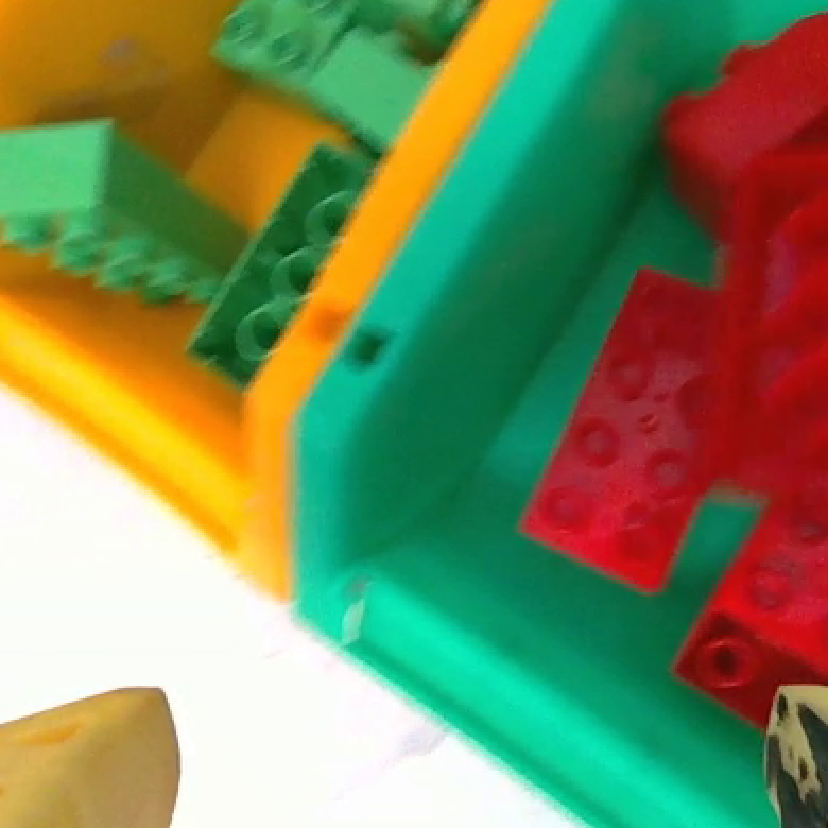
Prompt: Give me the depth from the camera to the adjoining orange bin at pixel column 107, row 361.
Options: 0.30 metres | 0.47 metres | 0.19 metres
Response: 0.19 metres

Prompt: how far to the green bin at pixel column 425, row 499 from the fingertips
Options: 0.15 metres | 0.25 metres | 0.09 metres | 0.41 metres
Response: 0.09 metres

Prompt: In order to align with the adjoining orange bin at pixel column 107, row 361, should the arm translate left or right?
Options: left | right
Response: left

